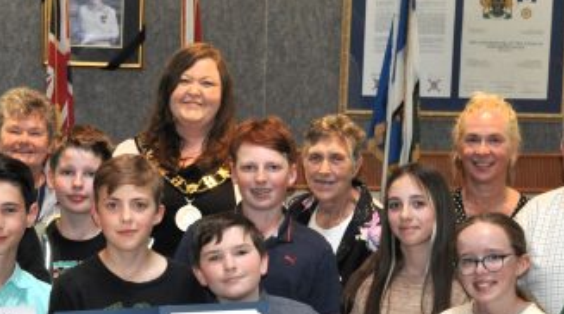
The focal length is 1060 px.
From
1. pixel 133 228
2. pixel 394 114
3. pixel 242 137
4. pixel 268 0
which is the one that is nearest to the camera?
pixel 133 228

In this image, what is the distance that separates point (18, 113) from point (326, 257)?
1100 mm

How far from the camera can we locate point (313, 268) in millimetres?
2923

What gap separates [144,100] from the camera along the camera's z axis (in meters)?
5.56

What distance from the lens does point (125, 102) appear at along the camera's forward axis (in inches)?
218

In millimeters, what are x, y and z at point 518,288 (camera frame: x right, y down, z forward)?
(628, 354, 2884)

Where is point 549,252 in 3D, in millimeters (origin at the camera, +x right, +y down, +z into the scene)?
(777, 282, 3168)

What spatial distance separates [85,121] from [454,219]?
294 centimetres

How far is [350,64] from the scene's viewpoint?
564 centimetres

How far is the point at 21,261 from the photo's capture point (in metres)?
2.71

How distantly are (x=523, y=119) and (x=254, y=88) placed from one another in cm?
142

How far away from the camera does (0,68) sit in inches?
212

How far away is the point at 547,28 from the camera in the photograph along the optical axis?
5710mm

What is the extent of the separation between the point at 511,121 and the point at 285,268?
3.52 ft

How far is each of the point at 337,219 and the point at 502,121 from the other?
653 mm

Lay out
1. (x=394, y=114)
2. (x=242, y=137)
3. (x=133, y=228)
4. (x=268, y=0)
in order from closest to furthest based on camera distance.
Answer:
(x=133, y=228)
(x=242, y=137)
(x=394, y=114)
(x=268, y=0)

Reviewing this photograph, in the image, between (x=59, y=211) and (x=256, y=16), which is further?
(x=256, y=16)

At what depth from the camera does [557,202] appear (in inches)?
129

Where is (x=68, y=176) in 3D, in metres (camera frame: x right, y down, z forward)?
(-0.59, 0.05, 2.92)

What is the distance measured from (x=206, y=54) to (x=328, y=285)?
36.4 inches

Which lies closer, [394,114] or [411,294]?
[411,294]

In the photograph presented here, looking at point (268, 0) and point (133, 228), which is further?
point (268, 0)

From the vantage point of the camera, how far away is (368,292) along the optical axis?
2955mm
